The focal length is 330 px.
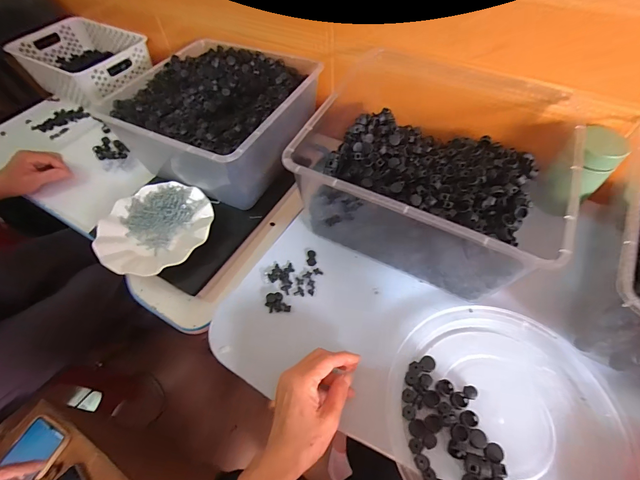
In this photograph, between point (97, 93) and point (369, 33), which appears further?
point (97, 93)

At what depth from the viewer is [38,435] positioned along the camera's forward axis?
56.3 cm

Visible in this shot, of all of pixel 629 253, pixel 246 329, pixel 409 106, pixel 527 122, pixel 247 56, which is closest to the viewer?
pixel 629 253

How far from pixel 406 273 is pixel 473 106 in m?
0.290

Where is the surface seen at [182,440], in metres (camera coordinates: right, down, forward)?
(-0.422, 0.612, 1.002)

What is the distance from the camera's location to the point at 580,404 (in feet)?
1.154

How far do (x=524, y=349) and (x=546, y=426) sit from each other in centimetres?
7.8

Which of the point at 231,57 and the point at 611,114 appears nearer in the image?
the point at 611,114

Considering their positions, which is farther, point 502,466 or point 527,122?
point 527,122

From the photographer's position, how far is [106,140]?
722mm

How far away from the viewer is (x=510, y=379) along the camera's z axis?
368mm

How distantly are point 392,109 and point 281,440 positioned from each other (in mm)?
515

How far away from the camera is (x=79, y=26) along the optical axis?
35.92 inches

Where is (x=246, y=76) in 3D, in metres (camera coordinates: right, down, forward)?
(-0.140, -0.309, 0.620)

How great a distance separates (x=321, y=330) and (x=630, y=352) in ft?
1.079

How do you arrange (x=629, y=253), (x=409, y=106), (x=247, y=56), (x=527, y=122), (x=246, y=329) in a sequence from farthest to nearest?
(x=247, y=56) → (x=409, y=106) → (x=527, y=122) → (x=246, y=329) → (x=629, y=253)

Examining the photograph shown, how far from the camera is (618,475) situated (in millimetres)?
310

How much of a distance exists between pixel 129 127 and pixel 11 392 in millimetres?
527

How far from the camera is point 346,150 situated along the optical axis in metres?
0.483

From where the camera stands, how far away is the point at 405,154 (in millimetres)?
503

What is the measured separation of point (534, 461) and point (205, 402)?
99.6 cm

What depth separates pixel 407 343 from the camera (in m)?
0.379

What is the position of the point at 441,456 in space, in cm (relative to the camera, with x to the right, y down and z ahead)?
(12.0, 21.4, 32.4)
